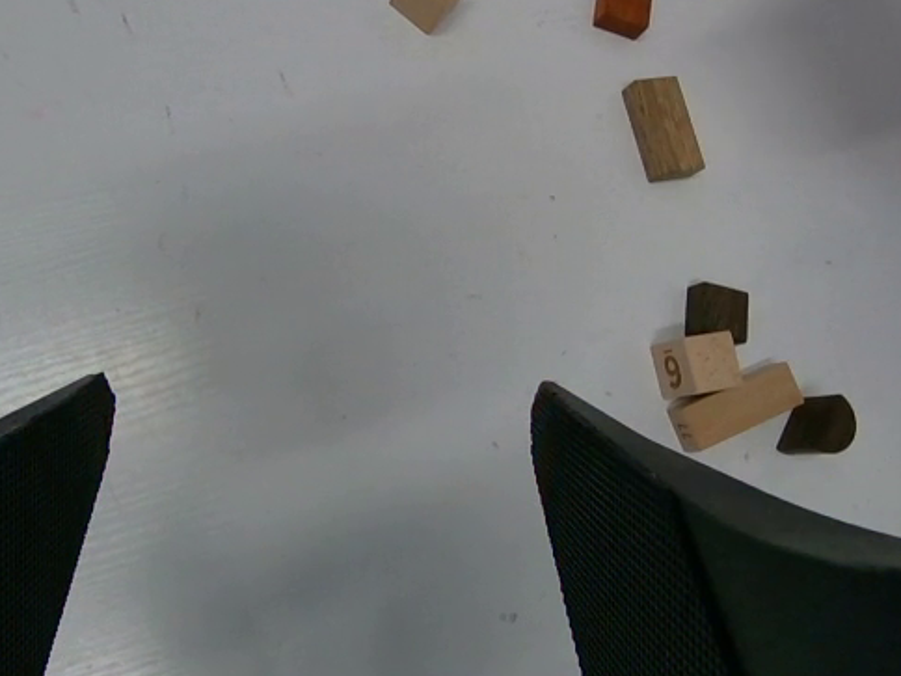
**Question:** Suppose the robot wants the long tan block seen at 767,393 dead centre in its view. Should it rotate the camera left or right?
**Answer:** right

**Question:** If this camera image were flipped horizontally twice, which side of the orange-brown block seen at 622,0 would the long tan block seen at 767,393 be on: left or right?
**Answer:** right

